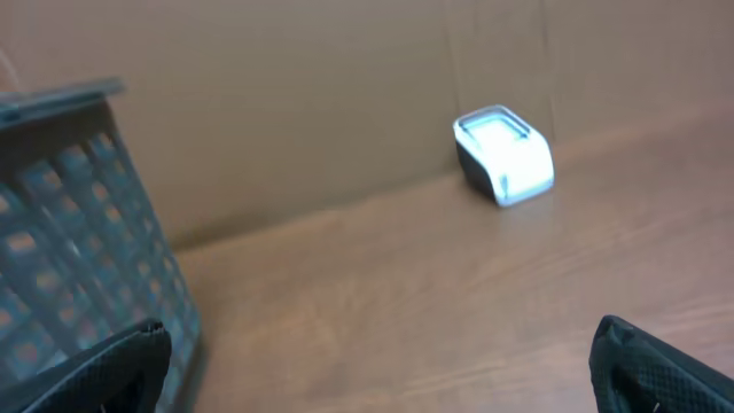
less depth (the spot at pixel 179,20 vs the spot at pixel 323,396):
The spot at pixel 323,396.
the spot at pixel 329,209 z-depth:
65 cm.
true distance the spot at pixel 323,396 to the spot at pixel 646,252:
32 cm.
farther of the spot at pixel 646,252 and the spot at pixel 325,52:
The spot at pixel 325,52.
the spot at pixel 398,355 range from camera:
33 cm.
